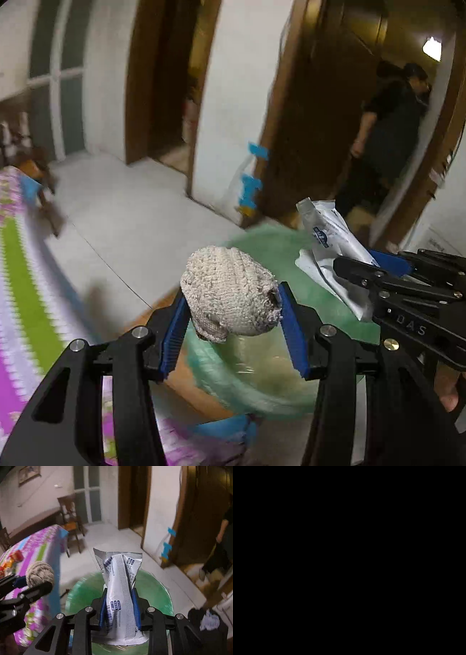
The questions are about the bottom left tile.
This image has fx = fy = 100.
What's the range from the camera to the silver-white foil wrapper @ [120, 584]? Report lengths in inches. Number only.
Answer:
4.0
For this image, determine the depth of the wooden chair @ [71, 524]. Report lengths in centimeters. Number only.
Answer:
131.1
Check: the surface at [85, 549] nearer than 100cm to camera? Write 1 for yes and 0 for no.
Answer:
0
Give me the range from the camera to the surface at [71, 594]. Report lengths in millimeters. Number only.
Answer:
213
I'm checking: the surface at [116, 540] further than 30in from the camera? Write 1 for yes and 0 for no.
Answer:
1
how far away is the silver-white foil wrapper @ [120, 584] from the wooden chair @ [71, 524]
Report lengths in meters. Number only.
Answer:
1.510
